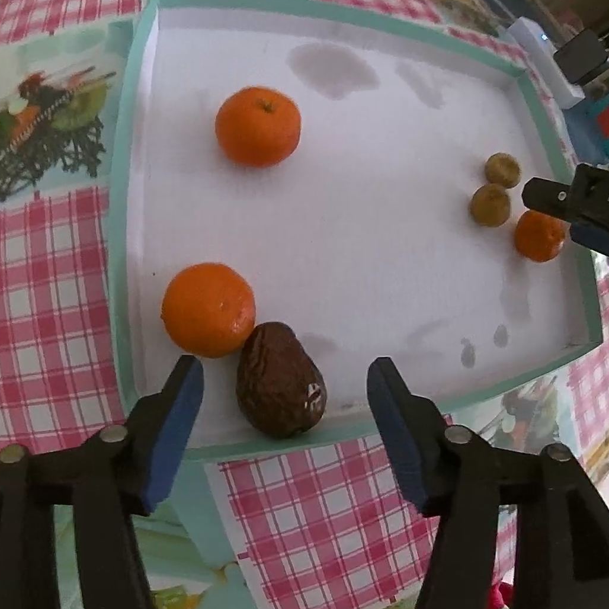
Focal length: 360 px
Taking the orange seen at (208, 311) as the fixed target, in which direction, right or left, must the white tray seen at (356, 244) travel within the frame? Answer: Left
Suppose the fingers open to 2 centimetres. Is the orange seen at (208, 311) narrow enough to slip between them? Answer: No
